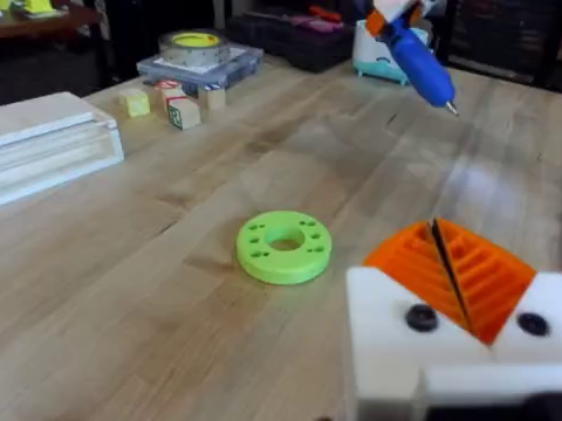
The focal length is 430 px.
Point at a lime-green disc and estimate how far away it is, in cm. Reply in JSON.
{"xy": [283, 241], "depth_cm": 41.7}
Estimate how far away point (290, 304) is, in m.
0.360
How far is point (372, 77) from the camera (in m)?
0.828
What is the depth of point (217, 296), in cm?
36.0
